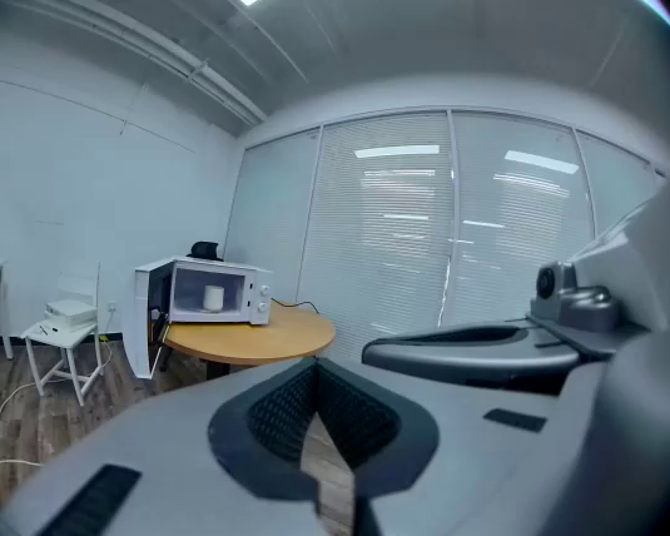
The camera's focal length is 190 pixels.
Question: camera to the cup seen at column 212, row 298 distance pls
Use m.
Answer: 0.703 m

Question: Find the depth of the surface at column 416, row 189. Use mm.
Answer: 1243 mm

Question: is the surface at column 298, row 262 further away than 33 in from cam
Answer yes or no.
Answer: yes

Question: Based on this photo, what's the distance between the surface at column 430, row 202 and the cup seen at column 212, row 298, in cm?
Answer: 140.5 cm

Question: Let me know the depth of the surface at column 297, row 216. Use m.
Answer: 1.653 m

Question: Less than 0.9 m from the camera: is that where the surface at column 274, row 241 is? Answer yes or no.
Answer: no

